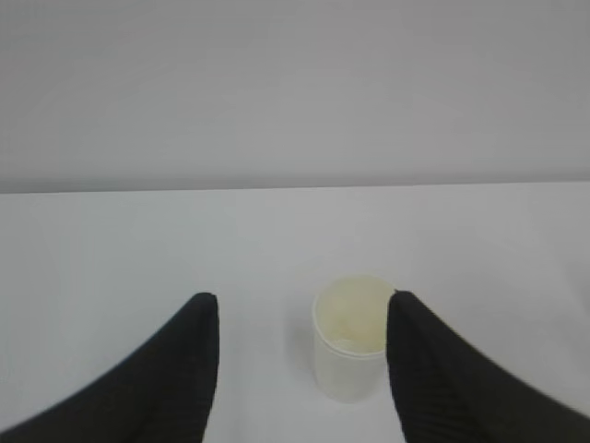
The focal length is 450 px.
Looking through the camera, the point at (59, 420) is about 7 cm away.
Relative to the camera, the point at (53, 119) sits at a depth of 49 cm.
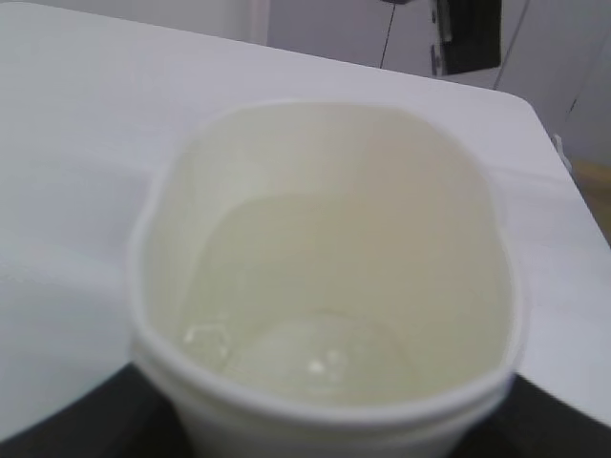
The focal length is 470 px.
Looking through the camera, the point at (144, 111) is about 34 cm away.
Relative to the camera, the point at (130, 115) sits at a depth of 33 cm.
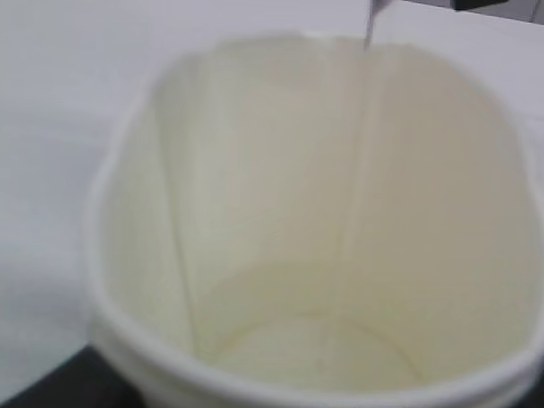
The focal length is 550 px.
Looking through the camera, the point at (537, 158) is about 29 cm away.
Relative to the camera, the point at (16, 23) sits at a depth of 37 cm.
